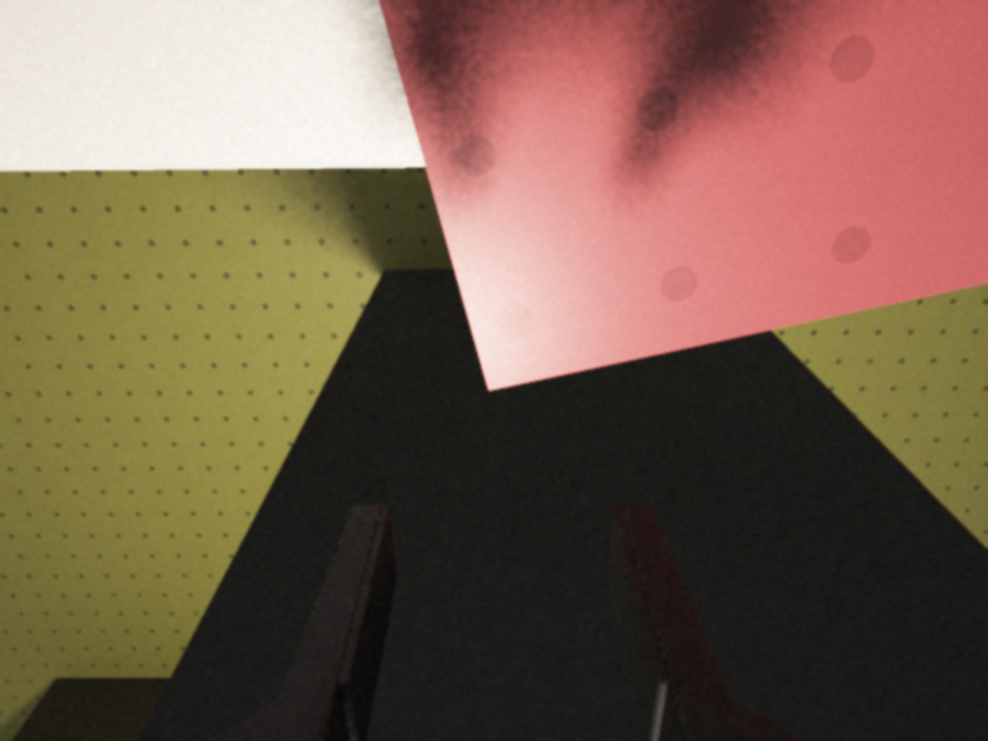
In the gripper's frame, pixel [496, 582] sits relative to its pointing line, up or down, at 246 mm down.
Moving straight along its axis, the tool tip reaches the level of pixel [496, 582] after 234 mm.
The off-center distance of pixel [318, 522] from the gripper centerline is 139 mm to the left.
